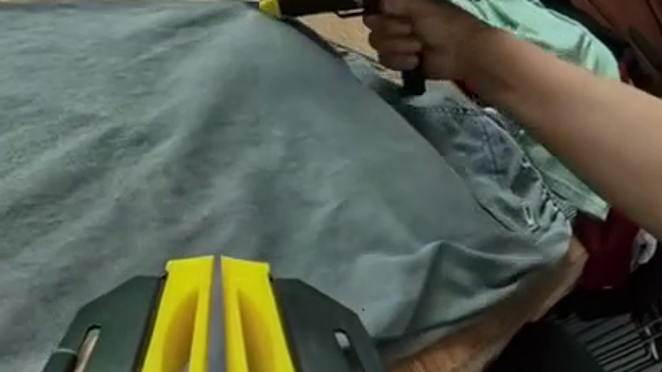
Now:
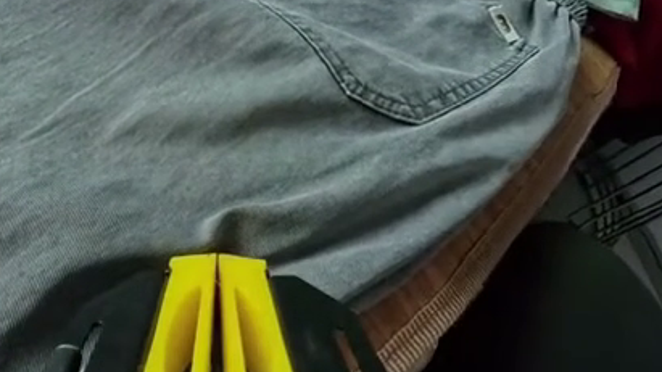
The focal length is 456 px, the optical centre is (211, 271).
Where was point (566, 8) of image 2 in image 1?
[564, 211]
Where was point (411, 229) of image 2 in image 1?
[491, 296]
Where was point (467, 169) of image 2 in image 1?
[512, 279]
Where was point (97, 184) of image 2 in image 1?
[368, 229]
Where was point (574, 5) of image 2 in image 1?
[569, 209]
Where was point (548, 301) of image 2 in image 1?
[540, 371]
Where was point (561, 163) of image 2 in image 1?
[548, 300]
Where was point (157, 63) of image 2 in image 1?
[379, 182]
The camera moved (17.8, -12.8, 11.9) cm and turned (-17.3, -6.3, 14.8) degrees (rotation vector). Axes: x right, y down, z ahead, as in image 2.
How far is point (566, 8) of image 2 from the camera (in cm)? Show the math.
Match in image 1: (564, 211)
Lens distortion: too large to triangulate
Estimated depth ≈ 31.0 cm
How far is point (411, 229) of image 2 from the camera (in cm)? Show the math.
Match in image 1: (491, 296)
Lens distortion: too large to triangulate
Estimated depth ≈ 19.0 cm
